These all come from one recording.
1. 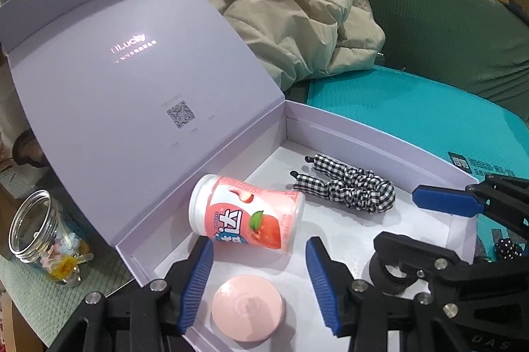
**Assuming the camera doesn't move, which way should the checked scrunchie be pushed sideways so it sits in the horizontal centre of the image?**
Left.

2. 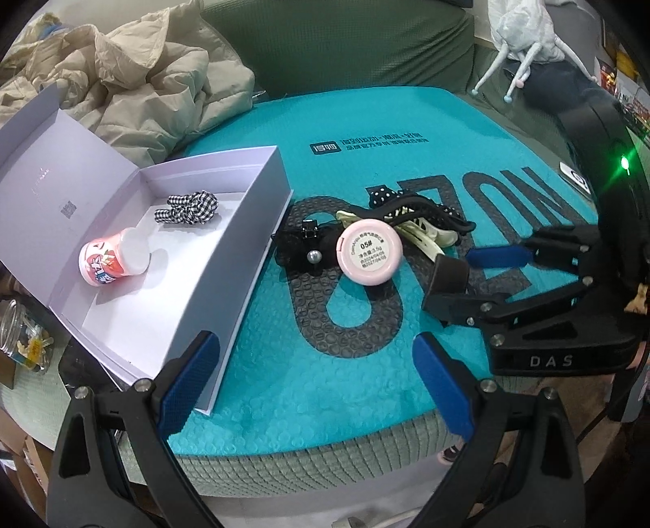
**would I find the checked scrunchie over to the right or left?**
Left.

